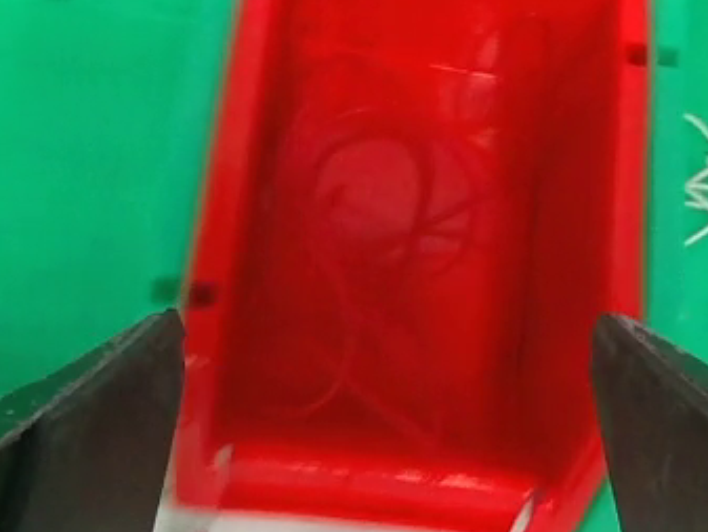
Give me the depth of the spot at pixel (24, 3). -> 294 mm.
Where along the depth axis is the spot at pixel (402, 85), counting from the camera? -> 301 mm.
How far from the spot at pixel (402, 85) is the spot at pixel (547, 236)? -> 79 mm.
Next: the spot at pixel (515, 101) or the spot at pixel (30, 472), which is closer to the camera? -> The spot at pixel (30, 472).
